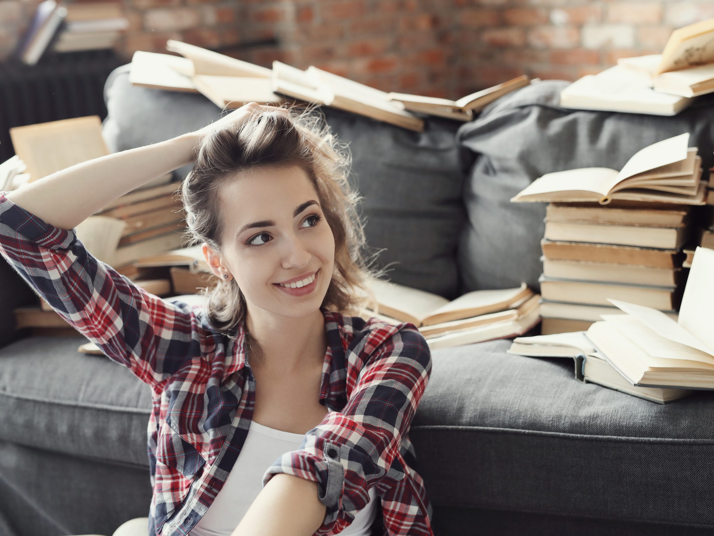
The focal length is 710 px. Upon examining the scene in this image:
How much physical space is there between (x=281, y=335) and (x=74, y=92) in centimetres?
190

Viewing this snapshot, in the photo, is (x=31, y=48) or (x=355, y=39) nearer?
(x=31, y=48)

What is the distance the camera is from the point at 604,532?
3.68ft

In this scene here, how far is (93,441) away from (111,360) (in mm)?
168

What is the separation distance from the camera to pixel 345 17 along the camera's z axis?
2891 millimetres

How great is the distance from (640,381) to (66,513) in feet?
3.86

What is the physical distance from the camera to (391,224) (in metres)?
1.64

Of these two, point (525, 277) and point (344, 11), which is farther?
point (344, 11)

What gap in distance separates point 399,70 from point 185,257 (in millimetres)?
1797

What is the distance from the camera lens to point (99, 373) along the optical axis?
1.44 metres

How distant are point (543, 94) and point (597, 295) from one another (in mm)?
458

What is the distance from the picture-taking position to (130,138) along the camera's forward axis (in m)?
1.86

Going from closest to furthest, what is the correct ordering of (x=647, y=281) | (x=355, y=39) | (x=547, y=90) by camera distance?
(x=647, y=281) < (x=547, y=90) < (x=355, y=39)

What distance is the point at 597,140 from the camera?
143 cm

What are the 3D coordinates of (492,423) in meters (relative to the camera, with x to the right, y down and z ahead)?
(0.22, 0.25, 1.13)

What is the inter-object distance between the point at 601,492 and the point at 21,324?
1.30 metres

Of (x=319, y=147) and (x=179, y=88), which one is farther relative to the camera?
(x=179, y=88)

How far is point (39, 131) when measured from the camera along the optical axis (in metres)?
1.64

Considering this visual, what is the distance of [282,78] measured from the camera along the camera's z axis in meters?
1.70

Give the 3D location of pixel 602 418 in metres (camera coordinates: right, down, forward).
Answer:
(0.37, 0.23, 1.07)

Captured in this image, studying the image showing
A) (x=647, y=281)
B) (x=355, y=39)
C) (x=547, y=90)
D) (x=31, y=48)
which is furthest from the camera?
(x=355, y=39)

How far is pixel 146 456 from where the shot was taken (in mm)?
1355

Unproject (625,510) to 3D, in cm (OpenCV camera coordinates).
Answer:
(40, 36, 106)
